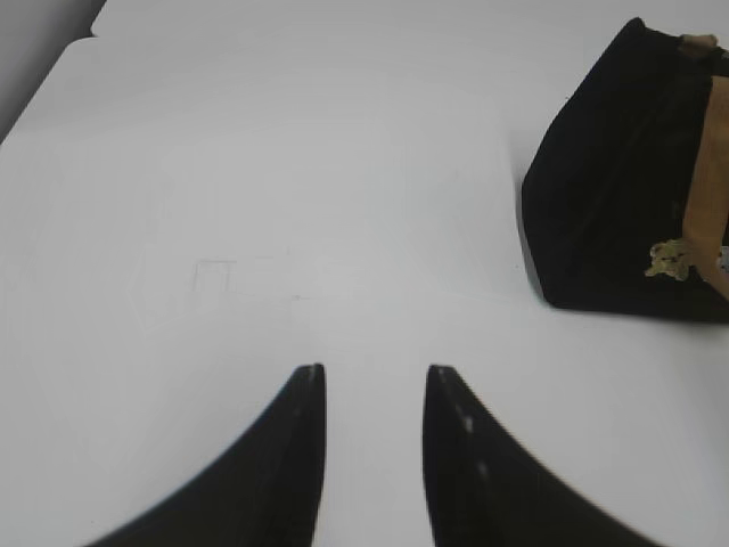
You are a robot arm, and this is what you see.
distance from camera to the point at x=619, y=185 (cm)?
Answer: Somewhere near 33.1 cm.
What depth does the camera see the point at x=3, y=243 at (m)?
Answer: It's 0.378 m away.
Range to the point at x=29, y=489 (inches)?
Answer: I'd estimate 10.8 in.
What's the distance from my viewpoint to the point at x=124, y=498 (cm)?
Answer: Approximately 27.5 cm.
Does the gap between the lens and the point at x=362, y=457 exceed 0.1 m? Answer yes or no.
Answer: yes
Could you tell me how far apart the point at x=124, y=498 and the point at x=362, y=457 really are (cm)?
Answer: I get 11.8 cm.
